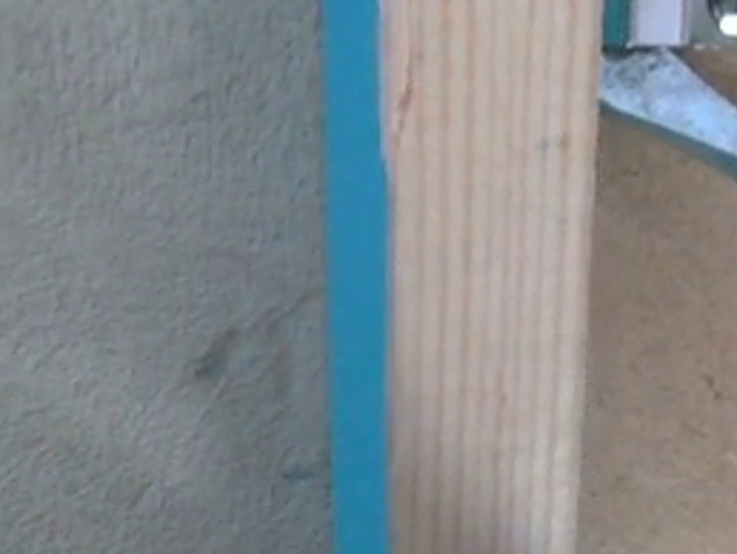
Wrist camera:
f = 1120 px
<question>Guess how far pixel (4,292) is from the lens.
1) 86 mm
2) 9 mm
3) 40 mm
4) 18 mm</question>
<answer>1)</answer>
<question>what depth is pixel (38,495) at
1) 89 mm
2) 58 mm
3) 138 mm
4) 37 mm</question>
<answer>1)</answer>
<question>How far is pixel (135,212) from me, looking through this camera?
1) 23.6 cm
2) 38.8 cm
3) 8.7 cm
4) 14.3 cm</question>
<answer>3)</answer>
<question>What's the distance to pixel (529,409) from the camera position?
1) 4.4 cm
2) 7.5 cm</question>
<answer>2)</answer>
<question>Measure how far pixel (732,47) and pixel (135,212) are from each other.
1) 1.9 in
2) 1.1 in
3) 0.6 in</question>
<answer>1)</answer>
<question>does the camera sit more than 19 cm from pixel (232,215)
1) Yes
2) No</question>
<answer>2)</answer>
